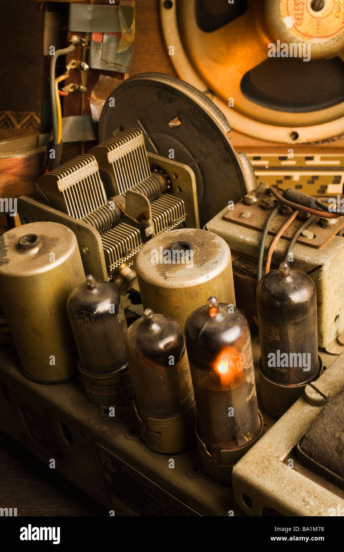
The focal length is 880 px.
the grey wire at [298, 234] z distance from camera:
14.3 in
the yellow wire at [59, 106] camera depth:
16.8 in
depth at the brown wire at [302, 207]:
14.5 in
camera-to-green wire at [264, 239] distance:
14.4 in
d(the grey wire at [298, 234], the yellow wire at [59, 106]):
5.5 in
